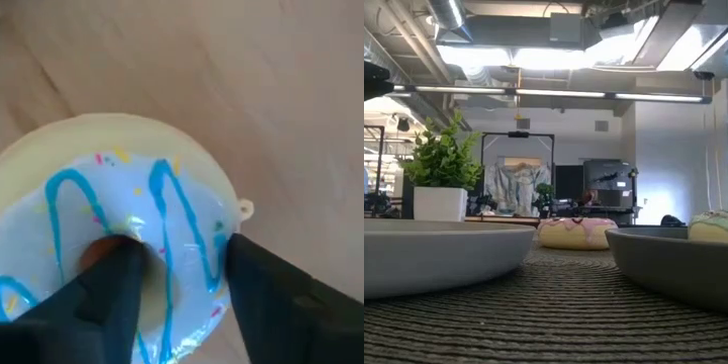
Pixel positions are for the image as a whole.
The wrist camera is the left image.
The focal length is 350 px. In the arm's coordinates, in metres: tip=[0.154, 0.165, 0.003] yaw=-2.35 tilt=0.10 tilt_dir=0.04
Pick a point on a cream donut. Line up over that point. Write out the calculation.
Cream donut: at (99, 229)
Going straight down, the gripper lands at: (191, 252)
Error right in the picture ≈ -0.024 m
Error up in the picture ≈ 0.016 m
Picture right, in the arm's axes = (cos(yaw), sin(yaw)) = (cos(-2.35), sin(-2.35)) = (-0.703, -0.711)
Picture up, in the arm's axes = (-sin(yaw), cos(yaw)) = (0.711, -0.703)
Move = error right · picture right + error up · picture up = -0.024 · (-0.703, -0.711) + 0.016 · (0.711, -0.703) = (0.028, 0.006) m
Goal = tip + move = (0.154, 0.165) + (0.028, 0.006) = (0.182, 0.171) m
Length of the move = √(0.028² + 0.006²) = 0.029 m
Lined up to begin with (within 0.02 m)? 0.029 ≥ 0.02, so no
